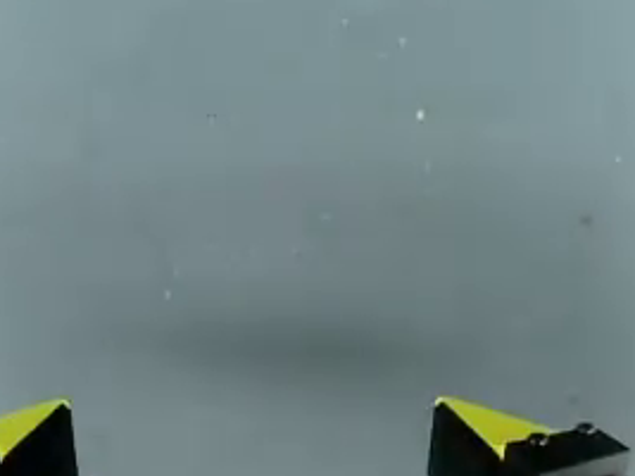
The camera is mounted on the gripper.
Prompt: From the camera, how far is the point at <614, 251>?
a: 13.5 cm
b: 7.7 cm
c: 4.4 cm
d: 23.5 cm
Response: d

Prompt: What's the camera's distance to the point at <450, 243>?
a: 24.3 cm
b: 15.2 cm
Response: a

Prompt: At what distance from the camera does the point at <210, 462> appear?
a: 35.6 cm
b: 23.7 cm
Response: b

Prompt: What is the distance between the camera and the point at <29, 143>?
a: 45.5 cm
b: 27.0 cm
Response: b

Prompt: Report the depth value at the point at <348, 127>.
a: 25.5 cm
b: 52.0 cm
c: 106.1 cm
Response: a

Prompt: Please verify whether the lens is less than 10 cm from the point at <464, 108>.
a: Yes
b: No
Response: b

Prompt: Range to the point at <507, 320>?
a: 34.6 cm
b: 23.6 cm
Response: b

